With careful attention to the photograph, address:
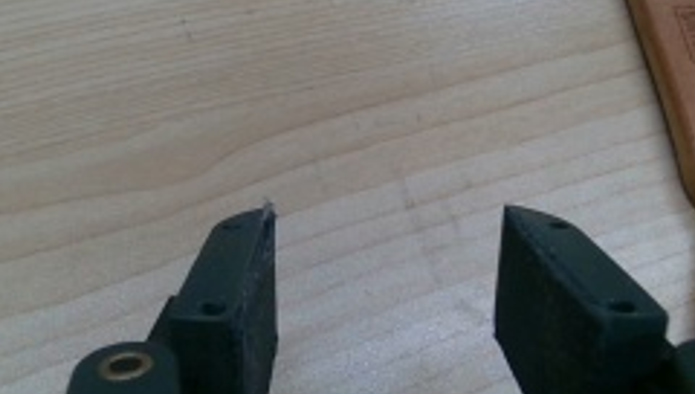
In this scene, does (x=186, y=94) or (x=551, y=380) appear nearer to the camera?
(x=551, y=380)

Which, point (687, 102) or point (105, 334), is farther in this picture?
point (687, 102)

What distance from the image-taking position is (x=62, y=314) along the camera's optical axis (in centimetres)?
13.9

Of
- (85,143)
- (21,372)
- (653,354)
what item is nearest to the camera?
(653,354)

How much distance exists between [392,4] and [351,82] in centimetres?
3.1

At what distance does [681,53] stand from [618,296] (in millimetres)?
122

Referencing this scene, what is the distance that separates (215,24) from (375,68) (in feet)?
0.15

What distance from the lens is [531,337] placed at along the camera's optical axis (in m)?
0.09

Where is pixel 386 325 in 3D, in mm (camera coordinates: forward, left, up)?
(141, -9, -29)

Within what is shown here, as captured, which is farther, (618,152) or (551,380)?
(618,152)

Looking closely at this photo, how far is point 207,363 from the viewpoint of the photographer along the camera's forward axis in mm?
72

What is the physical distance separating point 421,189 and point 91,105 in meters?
0.09

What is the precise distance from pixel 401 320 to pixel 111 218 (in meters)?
0.07

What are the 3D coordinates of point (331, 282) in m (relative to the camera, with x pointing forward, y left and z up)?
(0.145, 0.004, -0.020)

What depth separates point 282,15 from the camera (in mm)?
182

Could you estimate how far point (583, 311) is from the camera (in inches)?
2.97

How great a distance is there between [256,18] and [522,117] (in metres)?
0.08

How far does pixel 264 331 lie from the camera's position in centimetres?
9.2

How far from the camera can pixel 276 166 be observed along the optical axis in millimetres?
159

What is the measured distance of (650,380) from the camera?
0.07m

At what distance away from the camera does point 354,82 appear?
17.2 cm

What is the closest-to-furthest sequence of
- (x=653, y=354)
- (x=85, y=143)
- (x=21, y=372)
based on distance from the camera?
(x=653, y=354)
(x=21, y=372)
(x=85, y=143)

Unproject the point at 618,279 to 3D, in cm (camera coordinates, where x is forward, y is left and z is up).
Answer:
(8.0, -3.4, -1.0)
